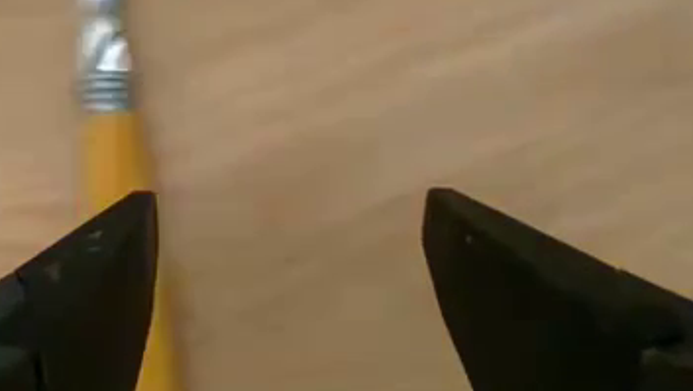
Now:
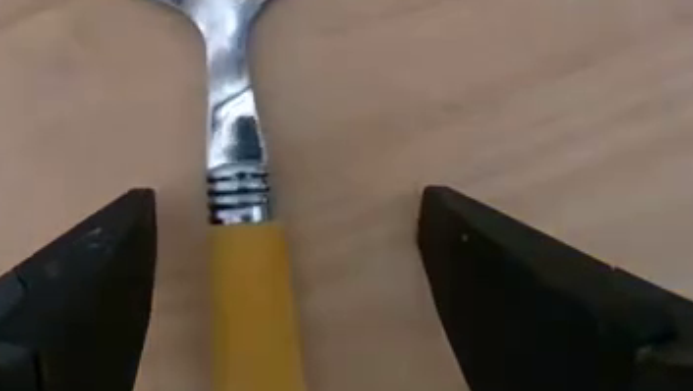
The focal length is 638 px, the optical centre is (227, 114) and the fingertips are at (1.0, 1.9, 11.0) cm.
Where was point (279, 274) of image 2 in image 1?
[135, 146]
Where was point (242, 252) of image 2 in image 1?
[106, 131]
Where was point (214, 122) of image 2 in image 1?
[88, 44]
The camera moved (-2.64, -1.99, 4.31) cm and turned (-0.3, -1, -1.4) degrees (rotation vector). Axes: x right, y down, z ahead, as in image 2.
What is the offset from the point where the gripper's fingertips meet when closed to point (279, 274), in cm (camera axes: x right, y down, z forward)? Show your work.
Same point in image 1: (135, 146)
Lens distortion: small
Corrected for the turn = (135, 146) rotated by (0.3, 1, 1.4) degrees = (146, 140)
Shift in y = 140 − 274 = -134 px
Pixels from centre = 140 − 114 = 26 px
Depth = (focal length × move down − pixels from centre × move ahead) / shift = (638 × (-1.99) − 26 × 4.31) / (-134) = (-1269.62 − 112.06) / (-134) = -1381.68 / (-134) = 10.3 cm
Right of the camera = (x − centre x) × depth / focal length = (279 − 227) × 10.3 / 638 = 0.8 cm
Down from the camera = (y − centre y) × depth / focal length = (274 − 114) × 10.3 / 638 = 2.6 cm
From the fingertips = (right, down, depth) − fingertips = (0.8, 2.6, 10.3) − (1.0, 1.9, 11.0) = (-0.2, 0.7, -0.7) cm
Is that point where the fingertips would close? yes
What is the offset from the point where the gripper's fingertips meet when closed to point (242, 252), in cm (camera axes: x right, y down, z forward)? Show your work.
Same point in image 1: (106, 131)
Lens distortion: small
Corrected for the turn = (106, 131) rotated by (0.3, 1, 1.4) degrees = (117, 125)
Shift in y = 125 − 252 = -127 px
Pixels from centre = 125 − 114 = 11 px
Depth = (focal length × move down − pixels from centre × move ahead) / shift = (638 × (-1.99) − 11 × 4.31) / (-127) = (-1269.62 − 47.41) / (-127) = -1317.03 / (-127) = 10.4 cm
Right of the camera = (x − centre x) × depth / focal length = (242 − 227) × 10.4 / 638 = 0.2 cm
Down from the camera = (y − centre y) × depth / focal length = (252 − 114) × 10.4 / 638 = 2.2 cm
From the fingertips = (right, down, depth) − fingertips = (0.2, 2.2, 10.4) − (1.0, 1.9, 11.0) = (-0.8, 0.3, -0.6) cm
Is that point where the fingertips would close? yes
